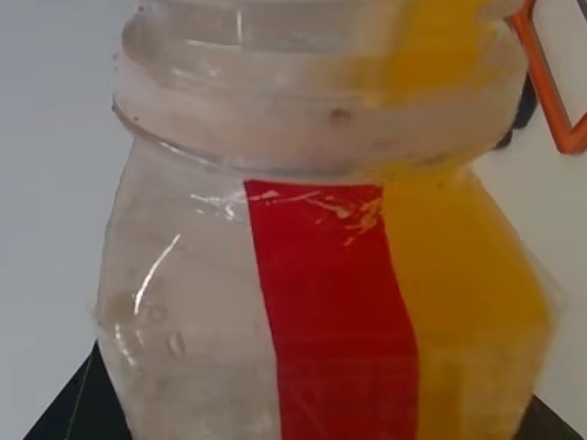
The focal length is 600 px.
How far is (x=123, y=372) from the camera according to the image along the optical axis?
0.208 ft

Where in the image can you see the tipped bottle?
(329, 355)

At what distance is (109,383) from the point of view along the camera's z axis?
6.8 cm

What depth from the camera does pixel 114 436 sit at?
62 millimetres

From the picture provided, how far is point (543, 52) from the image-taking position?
0.465m

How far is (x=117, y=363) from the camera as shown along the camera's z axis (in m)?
0.064
